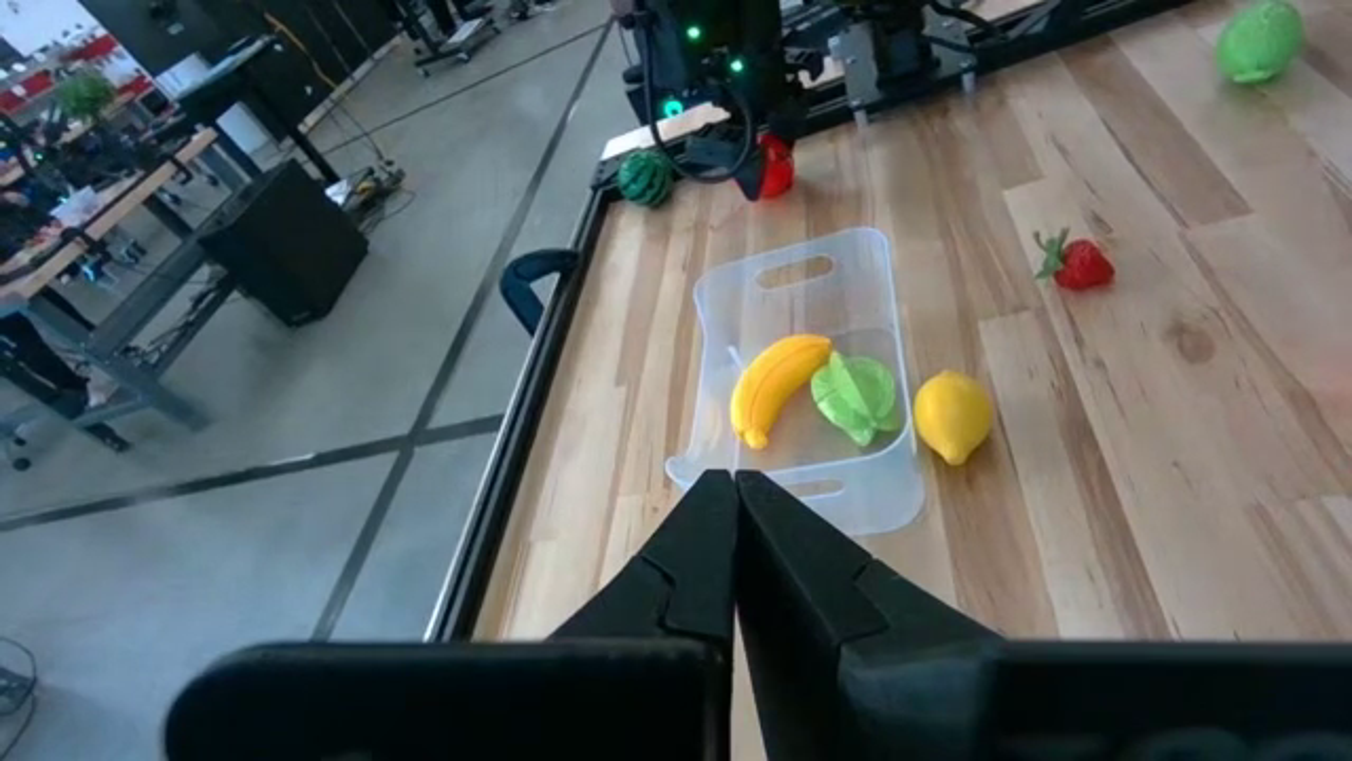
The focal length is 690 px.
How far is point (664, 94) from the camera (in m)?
0.579
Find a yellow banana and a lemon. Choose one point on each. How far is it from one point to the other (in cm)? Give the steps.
Yellow banana: pixel (786, 366), depth ≈ 46.5 cm
Lemon: pixel (955, 413), depth ≈ 39.3 cm
Difference across the image ≈ 9.1 cm
Depth difference = 46.5 − 39.3 = 7.2 cm
Straight-line distance = √(difference across the image² + depth difference²) = √(9.1² + 7.2²) = 11.6 cm
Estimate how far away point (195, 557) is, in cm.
235.8
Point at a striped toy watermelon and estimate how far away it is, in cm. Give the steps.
Pixel: (645, 172)
Edges: (646, 151), (646, 206)
Span in the image = 206 − 151 = 55 px
Actual span ≈ 6.3 cm
Depth = focal length × actual span / span in the image = 690 × 6.3 / 55 = 79.0 cm
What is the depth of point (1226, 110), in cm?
50.9
